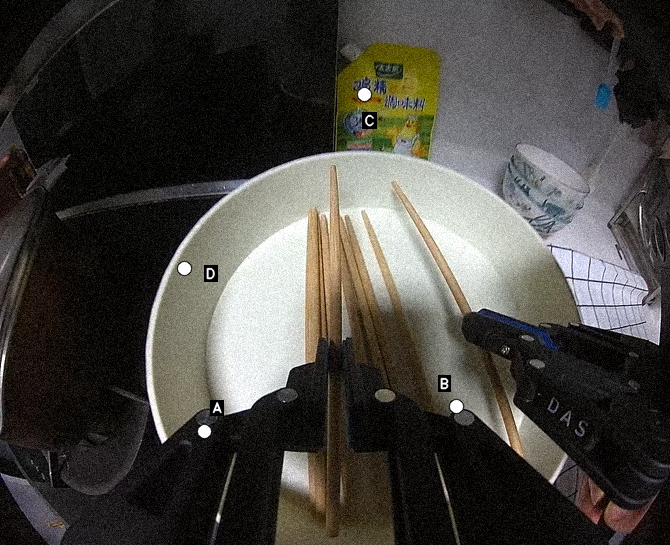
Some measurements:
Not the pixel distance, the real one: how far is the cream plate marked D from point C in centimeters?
26.1
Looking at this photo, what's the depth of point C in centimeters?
23.6
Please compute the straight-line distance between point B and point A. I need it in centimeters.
15.9
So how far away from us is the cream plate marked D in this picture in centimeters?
14.2
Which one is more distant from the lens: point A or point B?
point B
